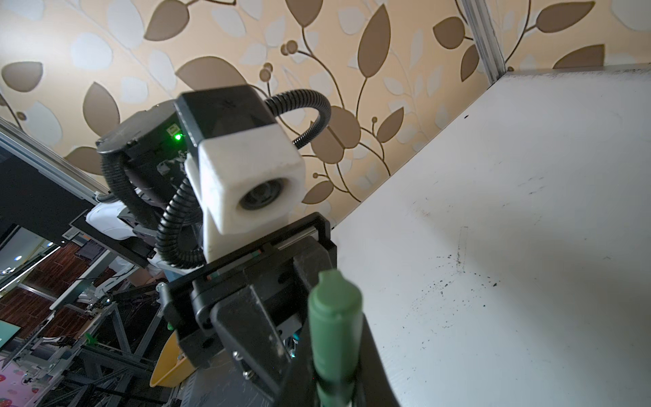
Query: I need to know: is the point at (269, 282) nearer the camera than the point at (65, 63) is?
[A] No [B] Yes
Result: [B] Yes
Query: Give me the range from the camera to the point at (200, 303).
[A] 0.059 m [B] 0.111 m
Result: [B] 0.111 m
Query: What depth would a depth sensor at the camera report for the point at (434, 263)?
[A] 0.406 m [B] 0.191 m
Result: [A] 0.406 m
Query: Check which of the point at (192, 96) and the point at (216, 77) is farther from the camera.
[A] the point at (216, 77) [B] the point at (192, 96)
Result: [A] the point at (216, 77)
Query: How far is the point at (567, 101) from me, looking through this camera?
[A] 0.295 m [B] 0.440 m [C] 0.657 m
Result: [B] 0.440 m
